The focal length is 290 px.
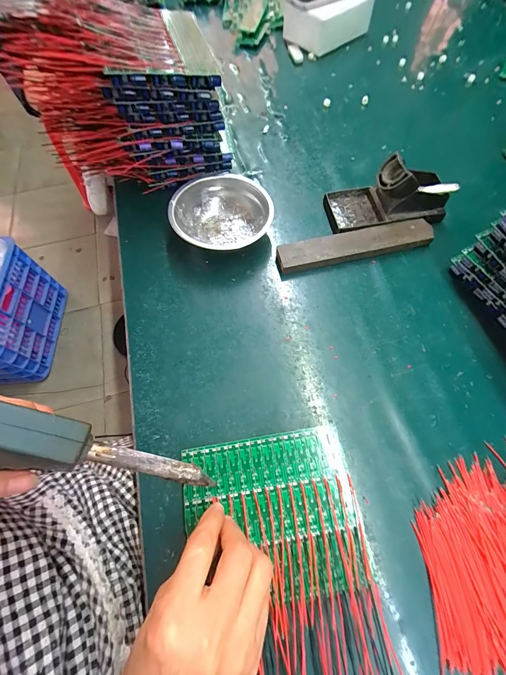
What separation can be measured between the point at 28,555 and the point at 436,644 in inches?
12.84

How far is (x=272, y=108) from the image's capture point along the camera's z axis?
50.8cm

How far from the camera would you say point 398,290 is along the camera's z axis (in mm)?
353

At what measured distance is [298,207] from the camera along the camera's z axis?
16.09 inches

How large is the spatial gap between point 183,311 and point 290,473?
0.699 ft

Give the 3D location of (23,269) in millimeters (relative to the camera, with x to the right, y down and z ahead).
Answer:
(-739, -219, 918)

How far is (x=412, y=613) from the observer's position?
0.230 m

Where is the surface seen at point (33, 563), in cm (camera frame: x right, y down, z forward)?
(-17.2, 17.7, 22.4)

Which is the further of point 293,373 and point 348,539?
point 293,373

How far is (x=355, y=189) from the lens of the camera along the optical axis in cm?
40.3

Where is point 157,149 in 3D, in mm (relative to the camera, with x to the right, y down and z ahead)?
(-124, -244, 370)

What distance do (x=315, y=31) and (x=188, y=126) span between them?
416mm

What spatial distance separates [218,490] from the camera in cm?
25.6

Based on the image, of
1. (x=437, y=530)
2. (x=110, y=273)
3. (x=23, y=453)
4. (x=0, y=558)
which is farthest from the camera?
(x=110, y=273)

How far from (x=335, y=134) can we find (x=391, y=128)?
0.091m

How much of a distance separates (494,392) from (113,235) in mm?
1339

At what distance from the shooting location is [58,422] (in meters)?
0.180

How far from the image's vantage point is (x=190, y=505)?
9.86 inches

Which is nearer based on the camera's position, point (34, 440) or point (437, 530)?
point (34, 440)

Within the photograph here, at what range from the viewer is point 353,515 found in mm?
248

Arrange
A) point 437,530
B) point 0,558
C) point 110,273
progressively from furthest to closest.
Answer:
1. point 110,273
2. point 437,530
3. point 0,558

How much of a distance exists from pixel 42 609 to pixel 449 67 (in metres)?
0.941

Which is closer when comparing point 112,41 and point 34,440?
point 34,440
